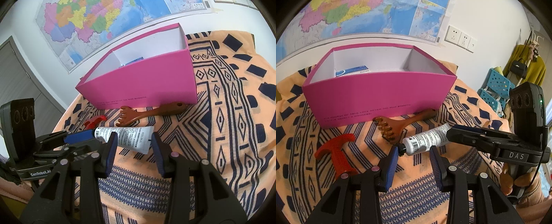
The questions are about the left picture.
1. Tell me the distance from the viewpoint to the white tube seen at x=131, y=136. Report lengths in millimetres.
132 mm
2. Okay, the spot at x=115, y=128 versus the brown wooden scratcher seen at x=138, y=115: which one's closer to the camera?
The spot at x=115, y=128
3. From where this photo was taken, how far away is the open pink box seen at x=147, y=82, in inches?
6.8 in
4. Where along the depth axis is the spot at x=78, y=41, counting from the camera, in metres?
0.444 m
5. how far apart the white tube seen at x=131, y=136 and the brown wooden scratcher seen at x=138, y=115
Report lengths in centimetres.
8.4 cm
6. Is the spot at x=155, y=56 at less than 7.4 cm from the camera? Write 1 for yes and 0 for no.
0
